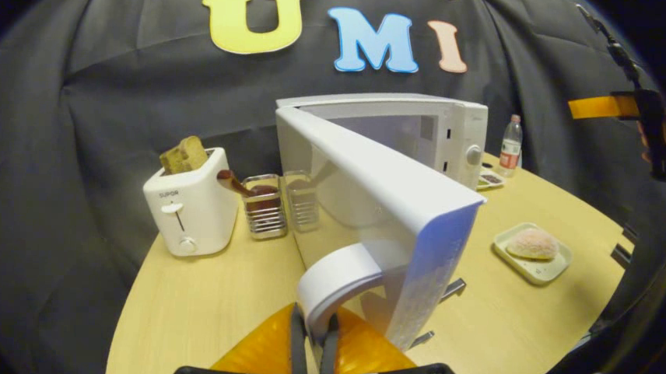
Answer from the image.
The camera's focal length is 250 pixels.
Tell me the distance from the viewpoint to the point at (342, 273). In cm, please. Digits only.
11.2
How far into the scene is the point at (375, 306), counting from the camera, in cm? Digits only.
12.2
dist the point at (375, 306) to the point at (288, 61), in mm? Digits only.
808
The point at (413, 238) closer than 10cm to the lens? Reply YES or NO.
YES
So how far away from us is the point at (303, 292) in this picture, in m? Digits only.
0.113
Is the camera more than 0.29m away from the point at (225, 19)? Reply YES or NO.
YES
